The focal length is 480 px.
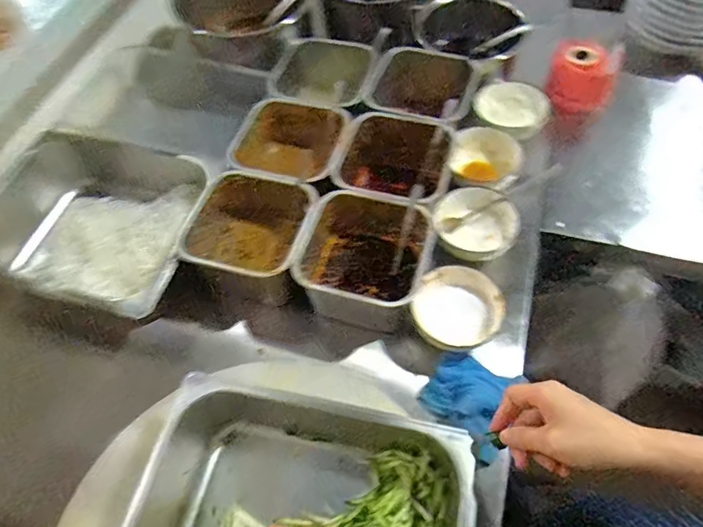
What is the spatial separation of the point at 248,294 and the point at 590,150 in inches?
23.76

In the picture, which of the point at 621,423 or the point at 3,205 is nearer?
the point at 621,423

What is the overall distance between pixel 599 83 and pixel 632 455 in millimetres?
665

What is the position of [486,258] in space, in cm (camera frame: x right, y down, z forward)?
(19.0, -0.7, 67.9)

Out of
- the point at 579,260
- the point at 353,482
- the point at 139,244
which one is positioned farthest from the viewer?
the point at 579,260

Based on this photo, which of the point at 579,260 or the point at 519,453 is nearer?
the point at 519,453

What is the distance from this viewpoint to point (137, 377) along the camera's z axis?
0.801 m

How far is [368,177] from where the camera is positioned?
796 millimetres

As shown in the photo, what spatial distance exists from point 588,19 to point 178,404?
1.140 meters

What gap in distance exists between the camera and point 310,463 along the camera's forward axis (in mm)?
569

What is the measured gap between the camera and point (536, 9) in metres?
1.226

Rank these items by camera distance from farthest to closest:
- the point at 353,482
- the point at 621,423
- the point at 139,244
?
the point at 139,244 > the point at 353,482 > the point at 621,423

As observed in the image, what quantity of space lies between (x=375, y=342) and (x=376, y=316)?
3.6 centimetres

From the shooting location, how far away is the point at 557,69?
0.858 meters

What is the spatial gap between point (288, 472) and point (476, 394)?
0.790ft

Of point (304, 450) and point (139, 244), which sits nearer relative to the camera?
point (304, 450)

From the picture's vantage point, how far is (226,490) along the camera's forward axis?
1.824ft

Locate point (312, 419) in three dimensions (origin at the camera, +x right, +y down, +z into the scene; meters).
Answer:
(-0.048, 0.192, 0.594)

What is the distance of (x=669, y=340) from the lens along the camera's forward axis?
0.795 meters

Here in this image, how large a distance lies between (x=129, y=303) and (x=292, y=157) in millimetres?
359

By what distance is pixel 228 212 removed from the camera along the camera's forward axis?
2.362 ft

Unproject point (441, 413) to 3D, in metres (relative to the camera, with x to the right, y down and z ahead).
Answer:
(0.111, 0.184, 0.589)

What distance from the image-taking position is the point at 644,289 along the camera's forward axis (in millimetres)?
749
